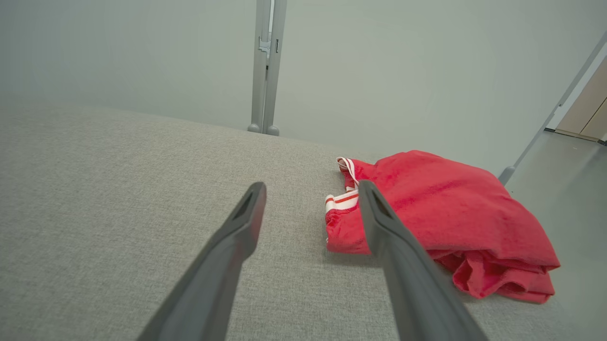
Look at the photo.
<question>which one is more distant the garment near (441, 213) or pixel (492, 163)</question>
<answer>Pixel (492, 163)</answer>
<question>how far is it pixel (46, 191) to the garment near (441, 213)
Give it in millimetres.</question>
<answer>Around 395 mm</answer>
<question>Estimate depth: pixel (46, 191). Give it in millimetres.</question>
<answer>Around 231 mm</answer>
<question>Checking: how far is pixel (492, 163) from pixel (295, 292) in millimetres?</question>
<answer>Around 922 mm</answer>
